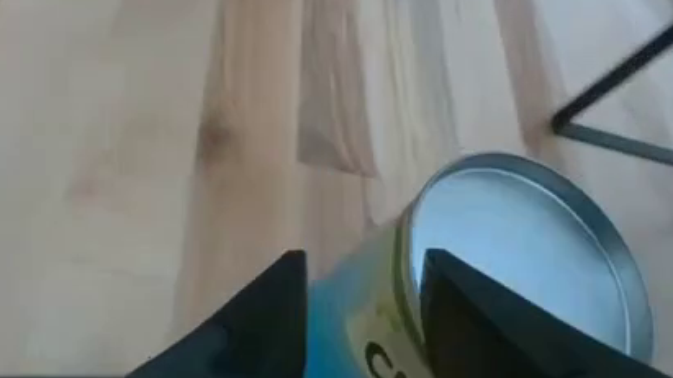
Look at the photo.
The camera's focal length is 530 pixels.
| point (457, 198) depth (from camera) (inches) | 4.7 |
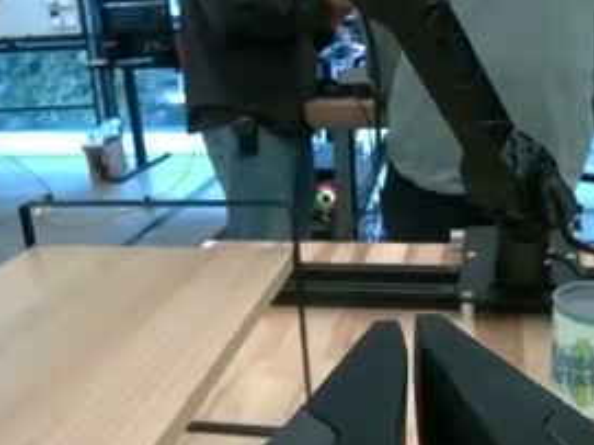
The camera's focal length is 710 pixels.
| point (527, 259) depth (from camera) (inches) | 26.5 |
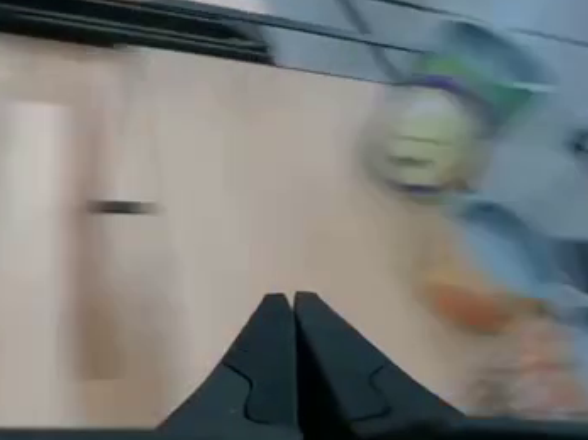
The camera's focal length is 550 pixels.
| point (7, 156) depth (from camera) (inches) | 16.5 |
